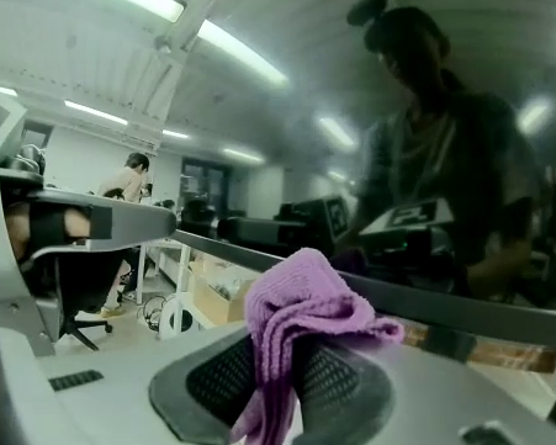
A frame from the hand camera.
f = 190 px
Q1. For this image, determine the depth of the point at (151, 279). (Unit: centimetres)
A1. Around 257.3 cm.

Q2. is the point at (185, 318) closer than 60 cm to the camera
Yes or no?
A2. No.

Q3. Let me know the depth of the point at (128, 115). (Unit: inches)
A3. Around 107.1 in.

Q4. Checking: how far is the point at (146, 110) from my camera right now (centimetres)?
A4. Around 281.3 cm.

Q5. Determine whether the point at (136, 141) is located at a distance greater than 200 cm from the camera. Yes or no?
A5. Yes.

